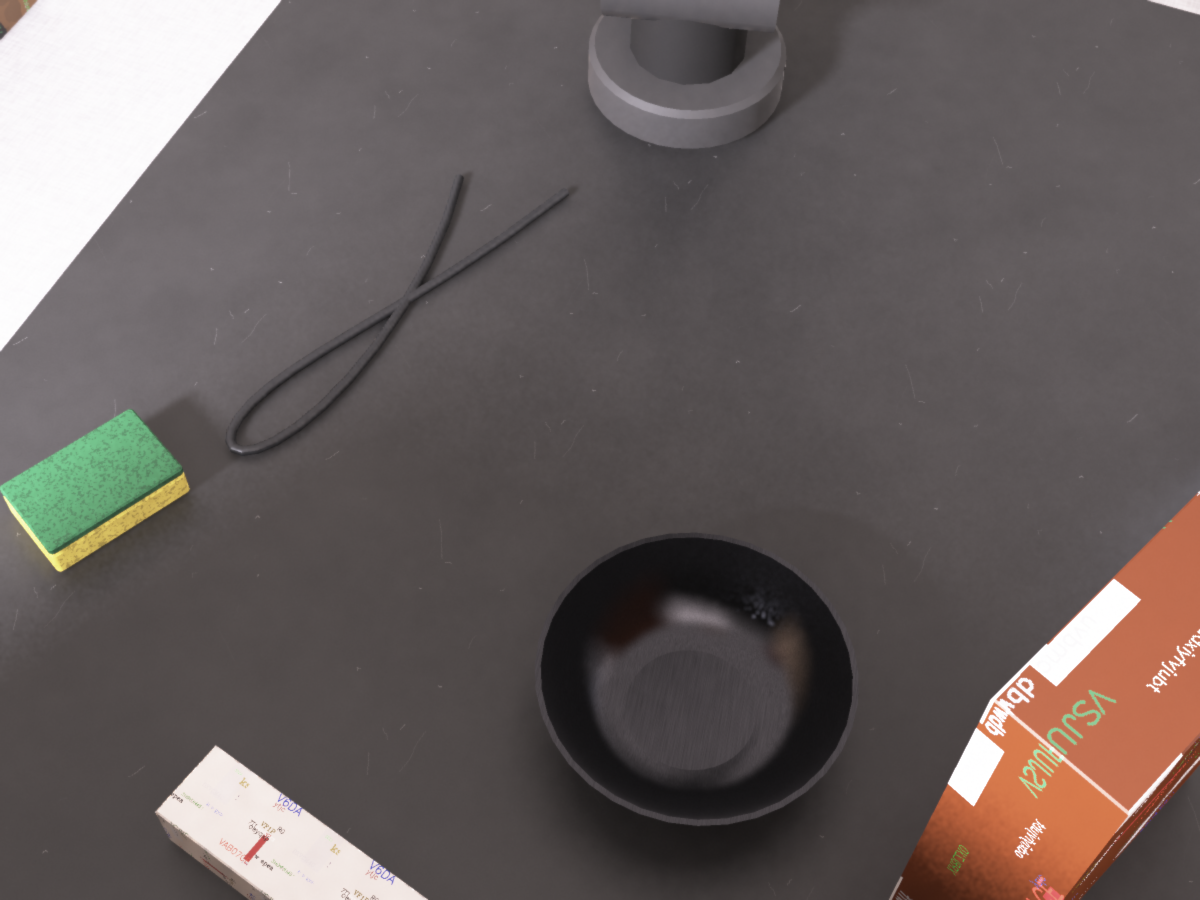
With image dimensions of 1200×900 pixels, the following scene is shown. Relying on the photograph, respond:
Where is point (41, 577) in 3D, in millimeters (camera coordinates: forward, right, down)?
(886, -309, 70)

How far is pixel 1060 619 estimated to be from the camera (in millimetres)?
886

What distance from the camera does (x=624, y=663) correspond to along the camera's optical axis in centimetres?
85.8

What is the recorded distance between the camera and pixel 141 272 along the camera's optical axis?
101.2 centimetres

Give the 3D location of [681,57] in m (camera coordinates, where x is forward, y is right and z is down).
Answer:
(1.051, 0.053, -0.257)

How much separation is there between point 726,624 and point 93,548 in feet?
1.159

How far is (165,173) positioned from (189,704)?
1.280 ft

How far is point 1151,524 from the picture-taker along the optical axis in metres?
0.922

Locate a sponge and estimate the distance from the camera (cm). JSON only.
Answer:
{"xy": [95, 489], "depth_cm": 89.0}

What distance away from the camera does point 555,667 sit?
82.4cm

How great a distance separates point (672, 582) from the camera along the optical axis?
0.865 meters

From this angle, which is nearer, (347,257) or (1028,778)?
(1028,778)

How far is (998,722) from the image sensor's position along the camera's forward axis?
541 mm

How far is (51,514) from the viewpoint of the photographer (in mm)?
880

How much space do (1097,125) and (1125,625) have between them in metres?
0.644

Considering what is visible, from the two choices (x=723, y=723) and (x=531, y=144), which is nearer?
(x=723, y=723)

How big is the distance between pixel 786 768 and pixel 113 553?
0.390 metres

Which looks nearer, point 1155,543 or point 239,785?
point 1155,543
